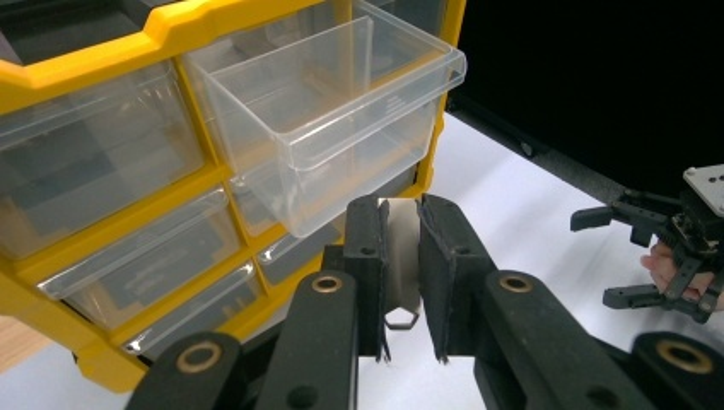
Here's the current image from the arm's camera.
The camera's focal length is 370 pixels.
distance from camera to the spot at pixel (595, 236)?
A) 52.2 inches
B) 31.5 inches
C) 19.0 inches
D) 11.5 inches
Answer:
C) 19.0 inches
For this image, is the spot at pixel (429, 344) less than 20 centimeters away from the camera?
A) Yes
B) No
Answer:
B) No
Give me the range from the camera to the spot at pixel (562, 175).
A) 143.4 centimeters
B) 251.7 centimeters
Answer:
A) 143.4 centimeters
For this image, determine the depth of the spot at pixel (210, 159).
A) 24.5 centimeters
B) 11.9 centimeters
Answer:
A) 24.5 centimeters
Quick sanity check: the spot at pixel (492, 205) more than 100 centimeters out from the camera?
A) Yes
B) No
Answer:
B) No
